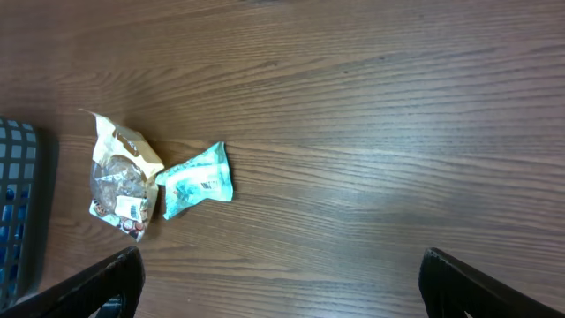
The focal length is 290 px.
If only the gripper can be moved, which way, right or left, should it go in the camera image to line up with the teal packet at (x=197, y=180)?
Options: left | right
=> left
Suppose two grippers wait at opposite side edges of the image. Which one, right or left, has the longer reach to the pale crinkly packet at (x=126, y=162)?
Options: right | left
=> right
If someone crossed the teal packet at (x=197, y=180) over to the gripper's opposite side, would it move left or right as seen by the camera?
Options: right | left
=> right
